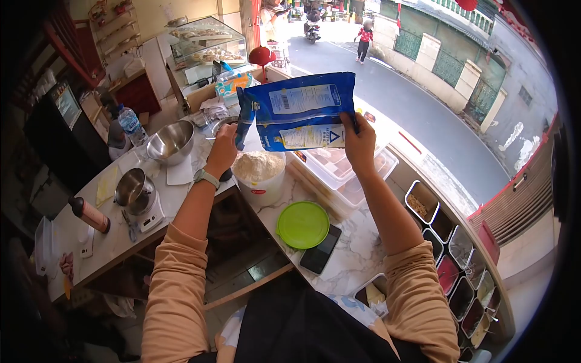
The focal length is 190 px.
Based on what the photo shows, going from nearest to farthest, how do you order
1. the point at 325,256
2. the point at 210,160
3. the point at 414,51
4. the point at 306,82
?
the point at 306,82 < the point at 210,160 < the point at 325,256 < the point at 414,51

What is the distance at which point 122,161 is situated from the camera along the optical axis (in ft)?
2.336

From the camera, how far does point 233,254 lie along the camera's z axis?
1.206 metres

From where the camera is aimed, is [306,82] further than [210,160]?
No

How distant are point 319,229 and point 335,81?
16.70 inches

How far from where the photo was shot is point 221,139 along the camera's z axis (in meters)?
0.396

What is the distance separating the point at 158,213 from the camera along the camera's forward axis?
0.561 m

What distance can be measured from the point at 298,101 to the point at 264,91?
8.8 cm

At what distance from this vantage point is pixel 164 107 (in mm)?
2306

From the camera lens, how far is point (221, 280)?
1135 millimetres

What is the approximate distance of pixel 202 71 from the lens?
43.54 inches

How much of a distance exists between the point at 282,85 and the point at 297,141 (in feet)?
0.444

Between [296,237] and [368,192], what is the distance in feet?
0.974

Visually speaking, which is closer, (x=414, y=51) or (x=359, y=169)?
(x=359, y=169)

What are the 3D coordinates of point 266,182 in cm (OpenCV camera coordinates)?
(-4.7, 1.5, 50.3)

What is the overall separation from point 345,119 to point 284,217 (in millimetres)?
369

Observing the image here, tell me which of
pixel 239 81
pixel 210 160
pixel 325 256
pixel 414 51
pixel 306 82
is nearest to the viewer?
pixel 306 82

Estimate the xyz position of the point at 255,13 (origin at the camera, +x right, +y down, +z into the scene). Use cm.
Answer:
(-39.3, -230.2, 184.8)

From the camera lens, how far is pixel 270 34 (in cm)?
170.9

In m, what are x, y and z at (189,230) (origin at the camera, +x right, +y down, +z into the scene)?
(-0.164, 0.095, 0.288)

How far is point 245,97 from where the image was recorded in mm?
405

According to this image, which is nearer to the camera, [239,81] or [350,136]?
[350,136]

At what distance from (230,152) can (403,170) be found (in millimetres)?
651
